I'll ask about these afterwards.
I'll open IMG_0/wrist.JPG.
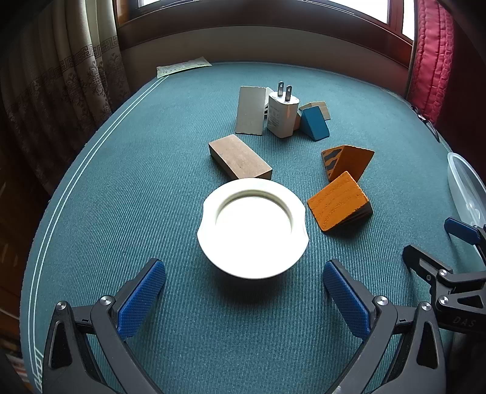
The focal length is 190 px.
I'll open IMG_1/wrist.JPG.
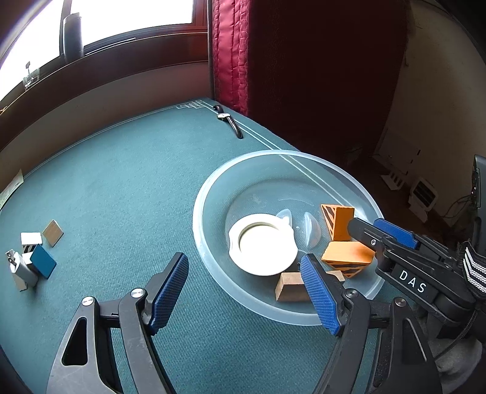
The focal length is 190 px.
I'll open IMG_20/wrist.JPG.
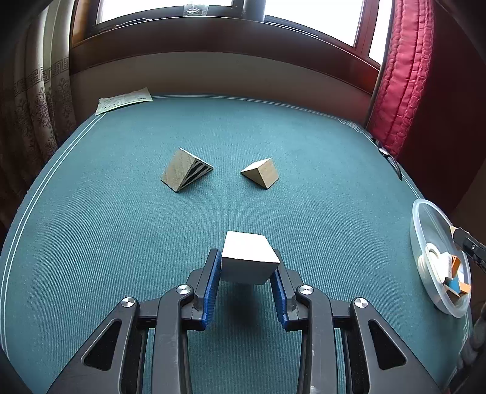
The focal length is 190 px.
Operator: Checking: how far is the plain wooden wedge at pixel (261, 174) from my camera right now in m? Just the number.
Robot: 0.207
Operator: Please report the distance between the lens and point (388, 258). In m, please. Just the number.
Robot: 0.169
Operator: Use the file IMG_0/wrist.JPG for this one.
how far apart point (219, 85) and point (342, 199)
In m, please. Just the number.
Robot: 0.297
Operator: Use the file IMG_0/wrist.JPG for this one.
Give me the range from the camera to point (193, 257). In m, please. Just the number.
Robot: 0.118
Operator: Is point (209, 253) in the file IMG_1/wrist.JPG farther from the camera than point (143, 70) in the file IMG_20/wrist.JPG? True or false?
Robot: False
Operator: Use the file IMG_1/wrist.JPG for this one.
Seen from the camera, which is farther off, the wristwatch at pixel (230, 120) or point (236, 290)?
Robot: wristwatch at pixel (230, 120)
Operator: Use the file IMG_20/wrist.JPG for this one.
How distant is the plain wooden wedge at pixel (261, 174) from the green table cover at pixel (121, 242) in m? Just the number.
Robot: 0.161
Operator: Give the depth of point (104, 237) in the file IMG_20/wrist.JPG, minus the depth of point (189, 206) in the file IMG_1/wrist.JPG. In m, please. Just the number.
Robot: -0.087
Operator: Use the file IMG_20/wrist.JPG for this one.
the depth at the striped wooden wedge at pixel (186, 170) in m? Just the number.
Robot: 0.184
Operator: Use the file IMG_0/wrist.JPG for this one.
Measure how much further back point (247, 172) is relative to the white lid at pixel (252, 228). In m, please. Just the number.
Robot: 0.032
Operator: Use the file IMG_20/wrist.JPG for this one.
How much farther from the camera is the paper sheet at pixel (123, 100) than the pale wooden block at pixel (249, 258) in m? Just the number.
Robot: 0.243
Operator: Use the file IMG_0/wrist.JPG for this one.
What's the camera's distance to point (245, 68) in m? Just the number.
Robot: 0.368
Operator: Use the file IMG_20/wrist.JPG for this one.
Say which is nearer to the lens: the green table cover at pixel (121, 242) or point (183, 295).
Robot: point (183, 295)
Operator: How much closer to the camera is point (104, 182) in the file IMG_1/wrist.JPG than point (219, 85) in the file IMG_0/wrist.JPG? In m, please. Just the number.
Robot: 0.050
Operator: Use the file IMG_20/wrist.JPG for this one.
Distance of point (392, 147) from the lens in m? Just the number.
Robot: 0.399
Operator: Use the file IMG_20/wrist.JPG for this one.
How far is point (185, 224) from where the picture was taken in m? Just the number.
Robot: 0.164
